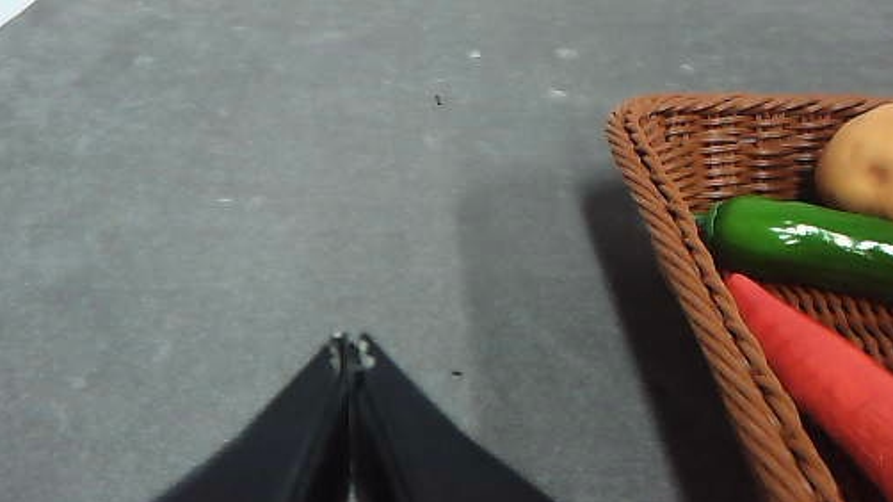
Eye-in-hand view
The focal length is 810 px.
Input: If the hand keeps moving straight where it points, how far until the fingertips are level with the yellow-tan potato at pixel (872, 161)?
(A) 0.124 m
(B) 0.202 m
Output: (B) 0.202 m
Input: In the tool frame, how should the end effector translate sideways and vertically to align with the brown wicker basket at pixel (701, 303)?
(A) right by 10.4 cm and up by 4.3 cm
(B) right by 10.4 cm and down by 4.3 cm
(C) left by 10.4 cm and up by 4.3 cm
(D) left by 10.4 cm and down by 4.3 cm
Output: (B) right by 10.4 cm and down by 4.3 cm
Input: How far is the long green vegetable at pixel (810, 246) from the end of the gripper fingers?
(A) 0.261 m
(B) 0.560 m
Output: (A) 0.261 m
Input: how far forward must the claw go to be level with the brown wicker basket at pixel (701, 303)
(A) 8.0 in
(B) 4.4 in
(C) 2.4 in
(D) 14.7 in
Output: (B) 4.4 in
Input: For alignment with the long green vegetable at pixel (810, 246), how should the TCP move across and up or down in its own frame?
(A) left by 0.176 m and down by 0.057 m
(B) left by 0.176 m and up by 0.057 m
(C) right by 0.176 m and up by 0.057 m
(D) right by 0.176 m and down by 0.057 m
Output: (D) right by 0.176 m and down by 0.057 m
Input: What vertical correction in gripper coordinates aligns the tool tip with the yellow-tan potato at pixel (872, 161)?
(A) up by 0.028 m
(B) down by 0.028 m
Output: (B) down by 0.028 m
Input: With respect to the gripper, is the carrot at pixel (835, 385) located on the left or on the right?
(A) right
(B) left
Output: (A) right
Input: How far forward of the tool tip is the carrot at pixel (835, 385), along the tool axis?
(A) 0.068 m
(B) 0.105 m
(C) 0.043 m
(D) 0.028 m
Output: (B) 0.105 m
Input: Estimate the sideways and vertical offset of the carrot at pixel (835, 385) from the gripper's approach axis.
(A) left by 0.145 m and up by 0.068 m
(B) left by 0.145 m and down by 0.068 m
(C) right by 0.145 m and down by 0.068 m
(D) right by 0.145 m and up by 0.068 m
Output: (C) right by 0.145 m and down by 0.068 m
